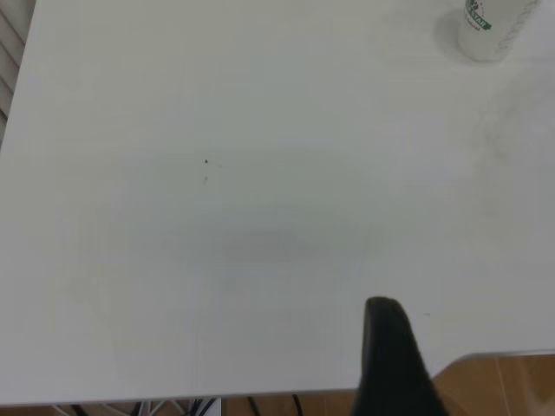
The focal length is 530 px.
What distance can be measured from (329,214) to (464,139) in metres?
0.169

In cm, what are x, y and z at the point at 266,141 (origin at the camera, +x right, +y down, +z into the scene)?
(-1.8, -7.8, 56.8)

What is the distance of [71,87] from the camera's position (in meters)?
0.604

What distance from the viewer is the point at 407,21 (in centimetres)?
63.8

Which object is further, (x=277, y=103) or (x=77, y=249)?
(x=277, y=103)

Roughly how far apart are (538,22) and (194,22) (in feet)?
1.336

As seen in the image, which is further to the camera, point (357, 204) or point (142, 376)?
point (357, 204)

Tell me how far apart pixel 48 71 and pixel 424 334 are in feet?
1.636

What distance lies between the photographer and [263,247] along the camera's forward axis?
51.6cm

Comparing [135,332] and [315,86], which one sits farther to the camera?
[315,86]

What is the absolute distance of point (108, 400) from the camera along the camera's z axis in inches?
18.14

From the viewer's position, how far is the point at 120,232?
526mm

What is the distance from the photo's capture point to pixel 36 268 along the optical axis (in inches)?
20.15

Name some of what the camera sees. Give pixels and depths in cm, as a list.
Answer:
- wooden floor [503, 385]: 126.2 cm

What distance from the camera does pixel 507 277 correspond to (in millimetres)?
498

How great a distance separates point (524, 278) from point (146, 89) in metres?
0.440

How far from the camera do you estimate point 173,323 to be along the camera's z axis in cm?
48.6

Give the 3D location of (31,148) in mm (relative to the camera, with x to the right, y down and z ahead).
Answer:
(-268, -70, 570)
